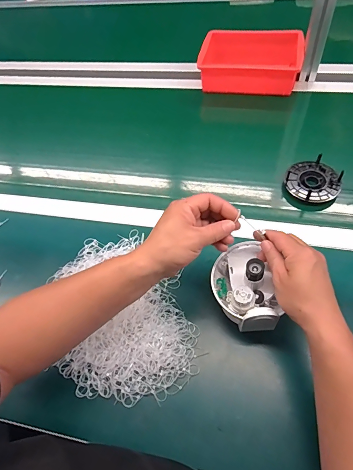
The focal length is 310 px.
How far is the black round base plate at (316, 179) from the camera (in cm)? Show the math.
Opposite edges: (283, 182), (341, 182)
Real span ≈ 11.2 cm
Span in pixels = 341 − 283 = 58 px
Distance = focal length × real span ÷ span in pixels = 310 × 11.2 ÷ 58 = 59.9 cm
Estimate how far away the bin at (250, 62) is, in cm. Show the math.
Opposite edges: (196, 61), (303, 61)
Real span ≈ 27.3 cm
Span in pixels = 303 − 196 = 107 px
Distance = focal length × real span ÷ span in pixels = 310 × 27.3 ÷ 107 = 79.1 cm
